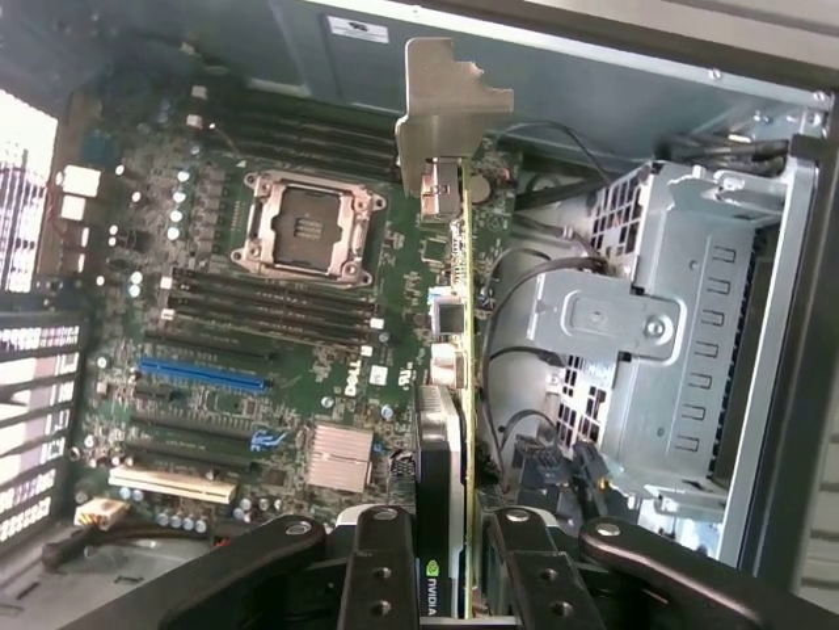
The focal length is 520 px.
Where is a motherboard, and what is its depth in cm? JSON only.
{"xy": [236, 328], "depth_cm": 34.4}
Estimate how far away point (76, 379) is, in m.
0.367
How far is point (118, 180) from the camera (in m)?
0.365
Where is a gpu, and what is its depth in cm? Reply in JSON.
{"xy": [443, 433], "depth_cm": 13.7}
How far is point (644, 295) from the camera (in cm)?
30.4
